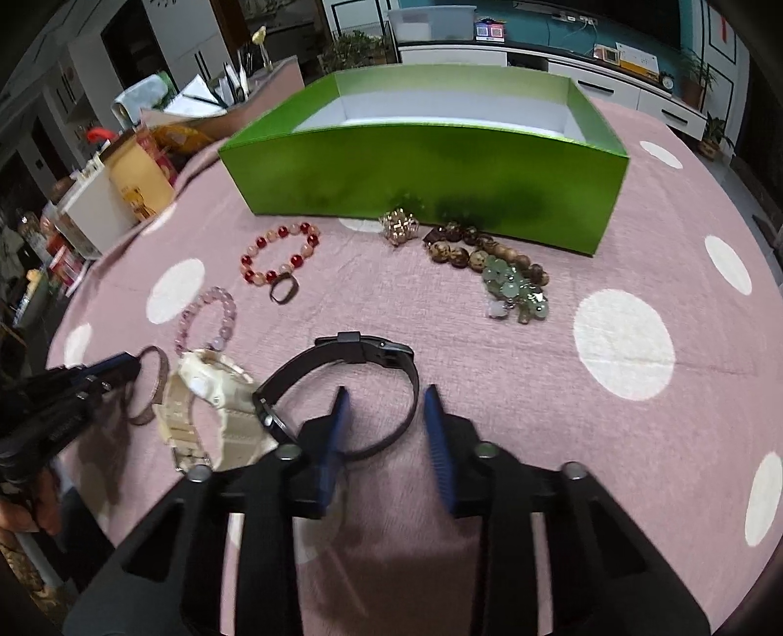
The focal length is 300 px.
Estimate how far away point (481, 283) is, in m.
0.16
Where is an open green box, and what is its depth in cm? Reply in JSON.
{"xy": [421, 176], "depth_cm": 16.1}
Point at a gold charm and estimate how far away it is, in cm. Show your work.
Pixel: (399, 225)
Edges: (383, 234), (415, 218)
Apparent span = √((415 − 383)² + (234 − 218)²) = 36 px
Physical span ≈ 2.3 cm
Depth = focal length × physical span / apparent span = 300 × 2.3 / 36 = 19.2 cm
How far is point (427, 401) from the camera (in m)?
0.12
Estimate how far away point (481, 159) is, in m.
0.14
